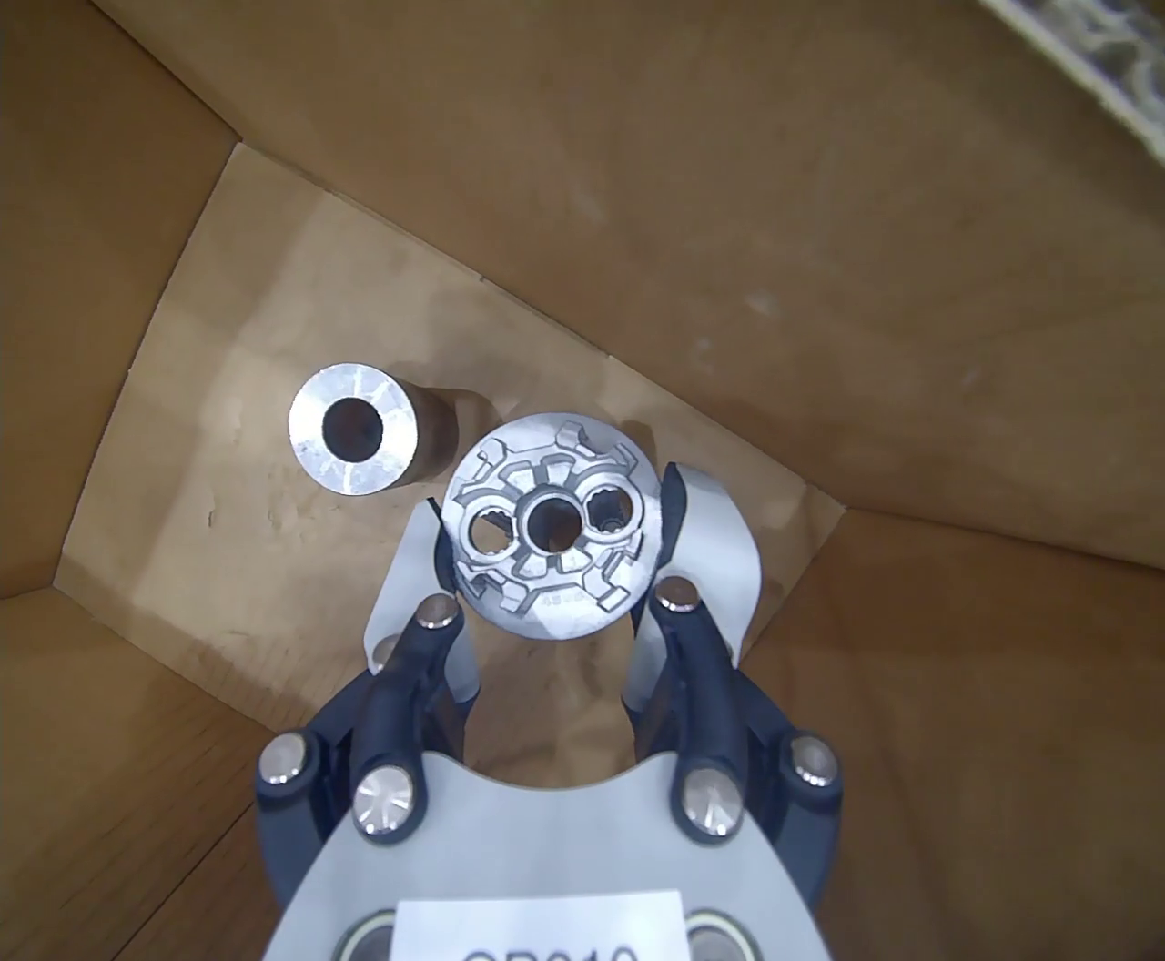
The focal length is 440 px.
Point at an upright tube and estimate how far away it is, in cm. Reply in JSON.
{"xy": [355, 442], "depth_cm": 13.7}
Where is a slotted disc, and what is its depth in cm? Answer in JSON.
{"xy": [508, 456], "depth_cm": 11.1}
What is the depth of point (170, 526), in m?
0.186
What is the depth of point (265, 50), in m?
0.087
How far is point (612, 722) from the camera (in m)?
0.190
